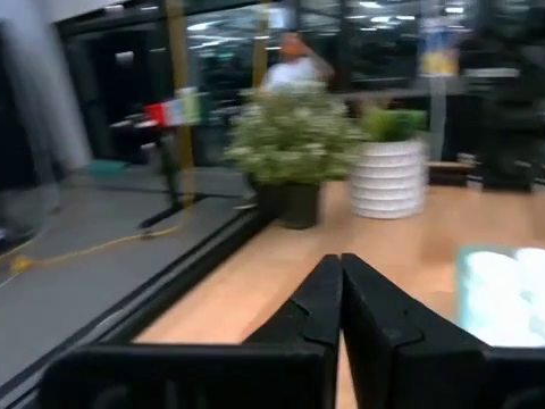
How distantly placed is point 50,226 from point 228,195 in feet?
5.35

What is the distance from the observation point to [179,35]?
3.50 m

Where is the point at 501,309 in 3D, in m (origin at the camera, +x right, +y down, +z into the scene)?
(0.163, 0.075, 0.248)

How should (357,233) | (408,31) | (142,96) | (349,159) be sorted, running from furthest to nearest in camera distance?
(142,96) → (408,31) → (357,233) → (349,159)

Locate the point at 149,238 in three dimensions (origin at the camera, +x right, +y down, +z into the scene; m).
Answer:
(-0.981, 0.270, 3.023)

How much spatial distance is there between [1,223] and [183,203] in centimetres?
155.2

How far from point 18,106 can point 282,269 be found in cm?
420.5

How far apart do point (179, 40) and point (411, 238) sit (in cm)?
354.9

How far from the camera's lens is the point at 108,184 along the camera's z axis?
15.072 feet

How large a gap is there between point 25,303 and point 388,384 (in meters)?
2.74

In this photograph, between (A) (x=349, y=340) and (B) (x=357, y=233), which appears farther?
(B) (x=357, y=233)

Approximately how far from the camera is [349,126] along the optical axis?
535mm

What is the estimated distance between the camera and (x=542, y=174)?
2.064 ft

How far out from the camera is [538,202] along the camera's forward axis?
59.2 centimetres

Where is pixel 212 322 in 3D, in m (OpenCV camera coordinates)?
(-0.061, 0.122, 0.384)

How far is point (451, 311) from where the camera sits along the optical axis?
1.168ft

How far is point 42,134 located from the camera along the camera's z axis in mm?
3953

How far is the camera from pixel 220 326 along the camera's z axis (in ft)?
1.23

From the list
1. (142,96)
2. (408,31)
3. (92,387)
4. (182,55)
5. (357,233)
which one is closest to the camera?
(92,387)

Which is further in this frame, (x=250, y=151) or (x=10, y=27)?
(x=10, y=27)

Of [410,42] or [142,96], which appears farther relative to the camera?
[142,96]

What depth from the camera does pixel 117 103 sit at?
158.55 inches

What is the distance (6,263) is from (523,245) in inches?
131.59
